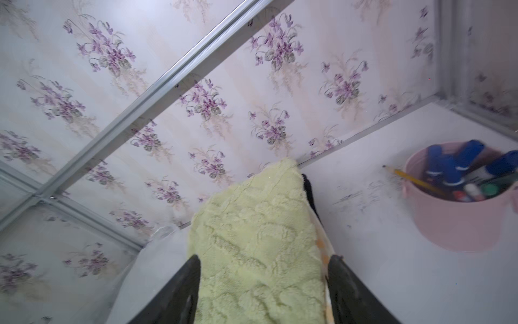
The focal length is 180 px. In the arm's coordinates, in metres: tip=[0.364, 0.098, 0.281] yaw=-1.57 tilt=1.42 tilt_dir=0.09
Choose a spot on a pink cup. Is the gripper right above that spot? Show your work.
Pink cup: pixel (459, 215)
Spot straight below the gripper: below the picture
Gap right in the picture ~ 0.158 m
Gap up in the picture ~ 0.089 m
Picture right, in the arm's axes = (cos(yaw), sin(yaw)) = (cos(-1.57), sin(-1.57)) = (0.001, -1.000)
Picture up, in the arm's axes = (-sin(yaw), cos(yaw)) = (1.000, 0.001)
Move = gap right * picture right + gap up * picture up = 0.158 * (0.001, -1.000) + 0.089 * (1.000, 0.001) = (0.089, -0.158) m
New position = tip + move = (0.364, 0.098) + (0.089, -0.158) = (0.453, -0.060) m
Distance to move = sqrt(0.089**2 + (-0.158)**2) = 0.181 m
Lined up (within 0.02 m)? 0.181 >= 0.02, so no
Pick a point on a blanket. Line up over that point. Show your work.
Blanket: pixel (265, 269)
Spot straight below the gripper: below the picture
Gap right in the picture ~ -0.084 m
Gap up in the picture ~ 0.074 m
Picture right, in the arm's axes = (cos(yaw), sin(yaw)) = (cos(-1.57), sin(-1.57)) = (0.001, -1.000)
Picture up, in the arm's axes = (-sin(yaw), cos(yaw)) = (1.000, 0.001)
Move = gap right * picture right + gap up * picture up = -0.084 * (0.001, -1.000) + 0.074 * (1.000, 0.001) = (0.074, 0.084) m
New position = tip + move = (0.364, 0.098) + (0.074, 0.084) = (0.438, 0.182) m
Distance to move = sqrt(0.074**2 + 0.084**2) = 0.112 m
Already lined up (within 0.02 m)? 0.112 >= 0.02, so no
